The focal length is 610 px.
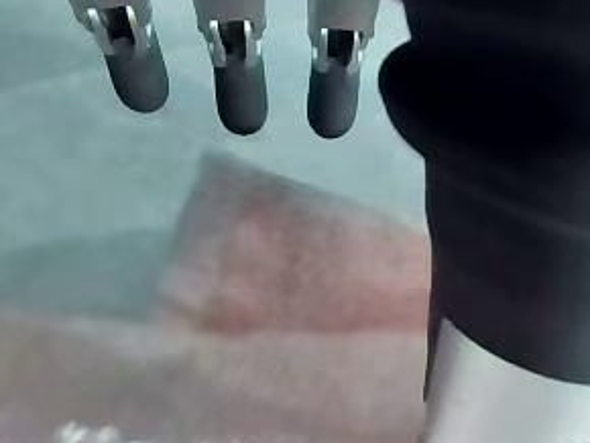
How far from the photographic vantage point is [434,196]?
0.223ft

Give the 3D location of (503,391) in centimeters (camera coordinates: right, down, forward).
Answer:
(2.5, 2.0, 7.2)

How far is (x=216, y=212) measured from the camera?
21.2 centimetres

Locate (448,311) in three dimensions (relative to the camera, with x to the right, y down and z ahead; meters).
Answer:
(0.019, 0.011, 0.074)

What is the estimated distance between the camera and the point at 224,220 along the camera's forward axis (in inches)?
8.30

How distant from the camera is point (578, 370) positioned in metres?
0.065

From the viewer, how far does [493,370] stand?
0.235 feet

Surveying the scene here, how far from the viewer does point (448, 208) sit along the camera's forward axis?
2.56 inches

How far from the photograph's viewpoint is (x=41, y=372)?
0.541ft

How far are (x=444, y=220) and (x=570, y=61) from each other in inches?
0.95

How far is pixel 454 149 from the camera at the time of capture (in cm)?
5.9

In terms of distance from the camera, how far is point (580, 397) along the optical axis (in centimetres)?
6.7

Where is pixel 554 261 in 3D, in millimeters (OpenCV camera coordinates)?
(25, 4, 57)
